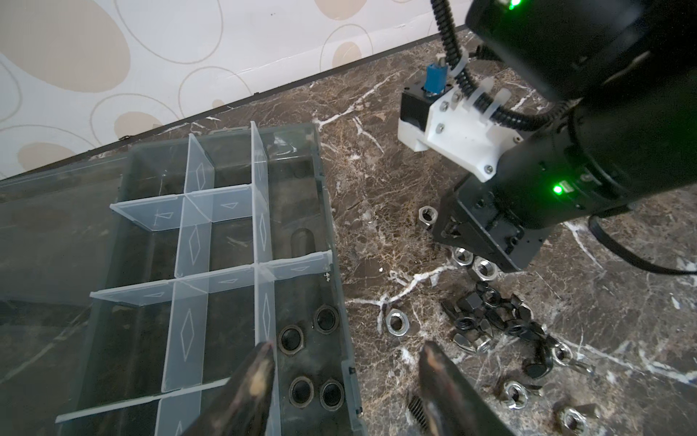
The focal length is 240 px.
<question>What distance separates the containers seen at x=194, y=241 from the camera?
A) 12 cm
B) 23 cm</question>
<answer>B</answer>
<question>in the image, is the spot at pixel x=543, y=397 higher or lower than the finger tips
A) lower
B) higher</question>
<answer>A</answer>
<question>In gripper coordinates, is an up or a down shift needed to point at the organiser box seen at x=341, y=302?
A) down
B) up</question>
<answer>A</answer>
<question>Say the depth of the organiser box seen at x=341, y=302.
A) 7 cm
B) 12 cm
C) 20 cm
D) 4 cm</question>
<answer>C</answer>
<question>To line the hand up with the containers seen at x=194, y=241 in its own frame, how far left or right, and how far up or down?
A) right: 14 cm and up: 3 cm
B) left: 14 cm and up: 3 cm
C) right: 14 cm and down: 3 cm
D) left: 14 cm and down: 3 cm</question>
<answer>D</answer>
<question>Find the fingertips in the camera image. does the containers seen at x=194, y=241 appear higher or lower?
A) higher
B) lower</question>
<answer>A</answer>
